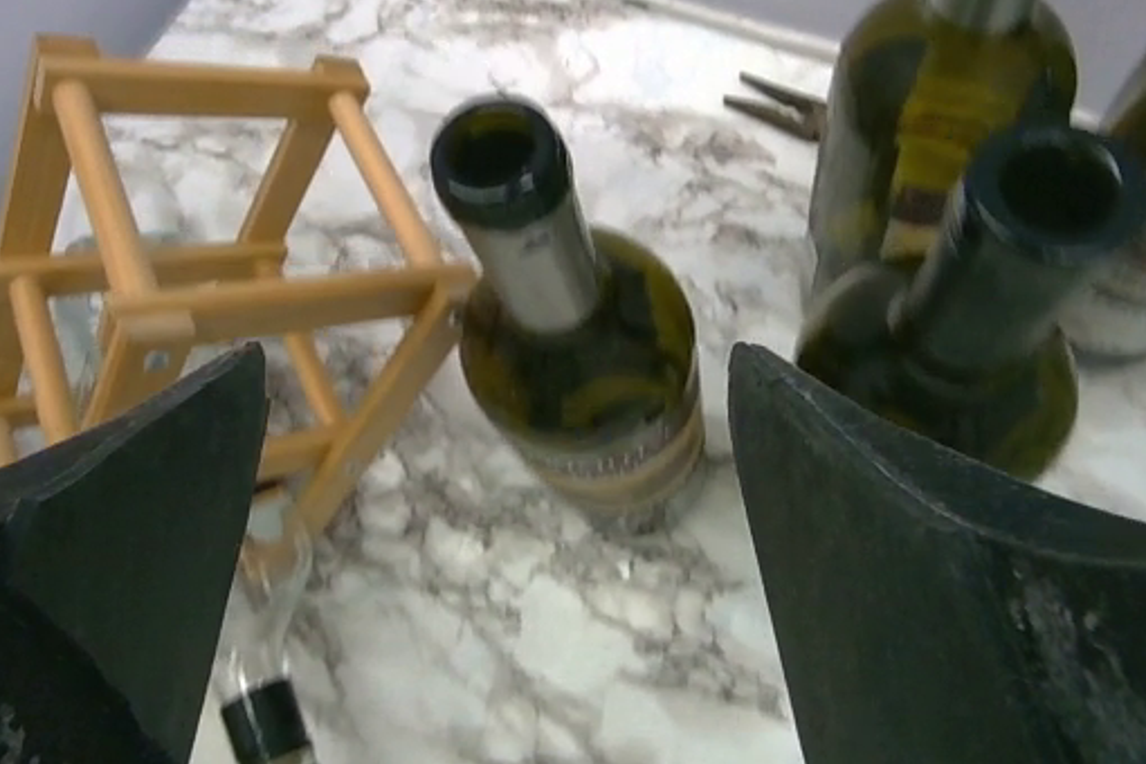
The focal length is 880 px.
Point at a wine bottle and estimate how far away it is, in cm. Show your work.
Position in the image: (958, 57)
Opposite edges: (877, 3), (1067, 36)
Size in the image = sqrt((1067 - 877)^2 + (36 - 3)^2) = 193 px
True size ≈ 5.6 cm
Distance from the camera = focal length * true size / size in the image = 880 * 5.6 / 193 = 25.5 cm
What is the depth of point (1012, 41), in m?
0.253
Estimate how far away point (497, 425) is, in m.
0.273
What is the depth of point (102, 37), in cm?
64.8
